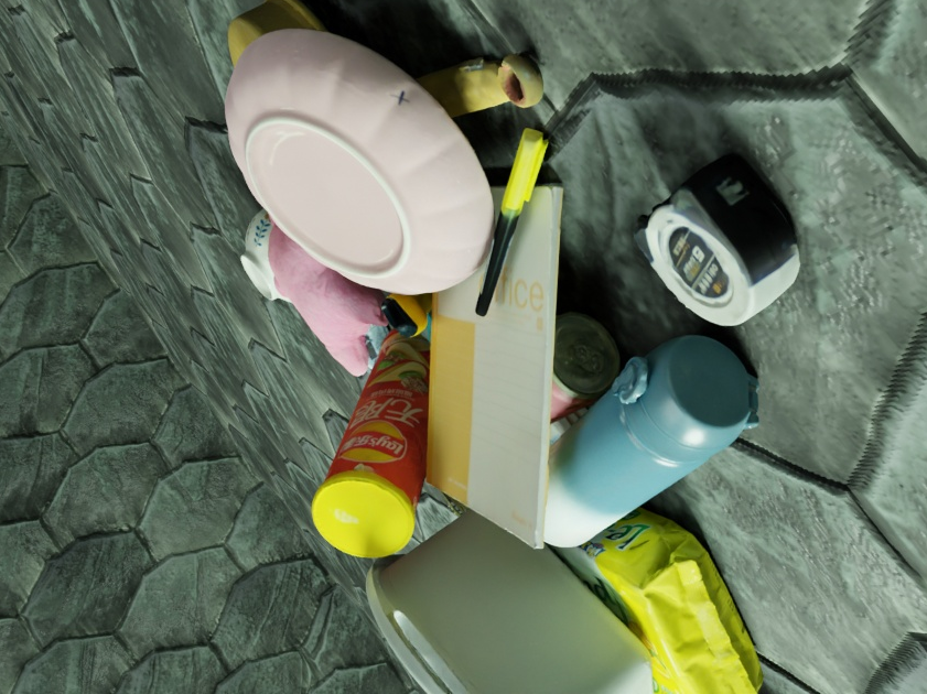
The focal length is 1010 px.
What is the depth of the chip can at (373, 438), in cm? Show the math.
Opposite edges: (428, 344), (335, 548)
Real size across the view: about 17.1 cm
Size in pixels = sqrt((428 - 335)^2 + (548 - 344)^2) = 224 px
Depth = focal length * real size / size in pixels = 1010 * 17.1 / 224 = 77.1 cm
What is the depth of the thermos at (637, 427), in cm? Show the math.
Opposite edges: (543, 528), (758, 384)
Real size across the view: about 15.1 cm
Size in pixels = sqrt((758 - 543)^2 + (528 - 384)^2) = 259 px
Depth = focal length * real size / size in pixels = 1010 * 15.1 / 259 = 58.9 cm
